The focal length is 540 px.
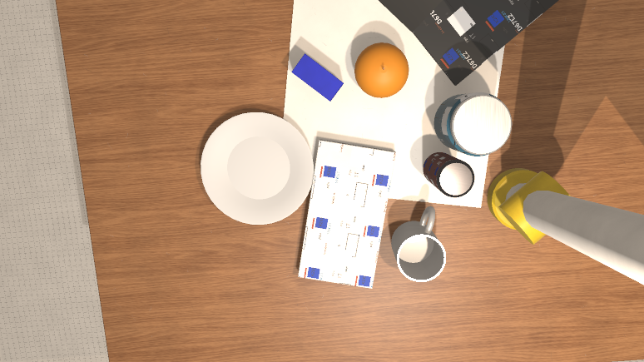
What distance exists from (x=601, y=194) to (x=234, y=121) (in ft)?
1.99

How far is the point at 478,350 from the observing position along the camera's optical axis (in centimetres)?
91.4

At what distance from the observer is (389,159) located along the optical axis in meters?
0.85

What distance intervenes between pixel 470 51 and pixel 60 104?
1.44 m

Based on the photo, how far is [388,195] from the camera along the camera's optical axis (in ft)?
2.89

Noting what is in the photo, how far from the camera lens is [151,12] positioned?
85.9 cm

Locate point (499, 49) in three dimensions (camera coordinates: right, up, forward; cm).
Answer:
(27.9, 20.6, 84.4)

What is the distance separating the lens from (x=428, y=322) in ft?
2.99

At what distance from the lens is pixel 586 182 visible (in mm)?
869

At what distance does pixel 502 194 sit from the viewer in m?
0.84

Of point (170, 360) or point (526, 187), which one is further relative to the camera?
point (170, 360)

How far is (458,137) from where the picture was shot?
73.5 centimetres

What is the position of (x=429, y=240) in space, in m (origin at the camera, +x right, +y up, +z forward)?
(0.178, -0.099, 0.887)

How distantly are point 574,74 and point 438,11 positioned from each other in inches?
9.41

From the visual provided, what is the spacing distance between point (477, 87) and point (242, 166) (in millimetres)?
396

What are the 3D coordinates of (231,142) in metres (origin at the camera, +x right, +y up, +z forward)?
(-0.145, 0.061, 0.872)

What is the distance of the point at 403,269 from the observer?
82.2 centimetres

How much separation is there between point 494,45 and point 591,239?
41.8 cm

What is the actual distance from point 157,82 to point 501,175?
1.870 ft
